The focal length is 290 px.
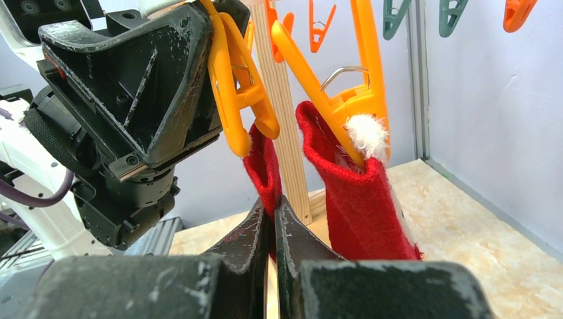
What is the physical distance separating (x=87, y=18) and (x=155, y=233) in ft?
2.30

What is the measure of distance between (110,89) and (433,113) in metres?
0.76

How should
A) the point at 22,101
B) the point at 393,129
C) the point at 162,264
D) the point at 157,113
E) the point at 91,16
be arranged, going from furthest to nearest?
the point at 393,129 → the point at 22,101 → the point at 91,16 → the point at 157,113 → the point at 162,264

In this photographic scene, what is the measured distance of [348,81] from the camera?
723 millimetres

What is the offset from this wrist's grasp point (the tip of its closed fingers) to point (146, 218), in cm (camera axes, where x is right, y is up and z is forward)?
(-12.6, -3.4, 12.5)

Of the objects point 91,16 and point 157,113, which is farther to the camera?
point 91,16

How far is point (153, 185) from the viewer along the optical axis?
239 mm

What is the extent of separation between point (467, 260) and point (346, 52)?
50.4 cm

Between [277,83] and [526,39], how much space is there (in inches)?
15.40

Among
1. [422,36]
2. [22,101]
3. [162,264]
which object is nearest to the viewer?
[162,264]

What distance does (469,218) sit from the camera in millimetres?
562

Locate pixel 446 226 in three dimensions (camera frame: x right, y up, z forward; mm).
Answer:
(324, -129, 561)

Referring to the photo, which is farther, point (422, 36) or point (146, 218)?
point (422, 36)

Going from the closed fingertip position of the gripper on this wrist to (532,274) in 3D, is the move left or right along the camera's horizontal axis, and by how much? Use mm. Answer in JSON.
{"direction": "right", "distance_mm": 390}

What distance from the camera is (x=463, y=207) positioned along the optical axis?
0.59 metres

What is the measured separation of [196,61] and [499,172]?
647 mm

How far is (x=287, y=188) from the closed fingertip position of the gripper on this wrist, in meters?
0.46

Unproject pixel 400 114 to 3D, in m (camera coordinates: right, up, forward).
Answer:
(0.324, 0.127, 0.779)

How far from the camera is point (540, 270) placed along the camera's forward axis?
1.443 feet

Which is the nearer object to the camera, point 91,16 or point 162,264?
point 162,264

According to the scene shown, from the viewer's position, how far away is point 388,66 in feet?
2.36

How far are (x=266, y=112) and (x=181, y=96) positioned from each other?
0.04 metres

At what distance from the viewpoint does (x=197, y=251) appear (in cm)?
68.9

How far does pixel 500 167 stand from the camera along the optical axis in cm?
55.3

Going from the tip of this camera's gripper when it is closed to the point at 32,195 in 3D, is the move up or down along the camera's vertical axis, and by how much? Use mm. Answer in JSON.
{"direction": "down", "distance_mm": 26}

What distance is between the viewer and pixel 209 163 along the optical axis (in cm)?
77.6

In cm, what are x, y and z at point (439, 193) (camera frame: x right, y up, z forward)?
(35.8, -7.2, 64.9)
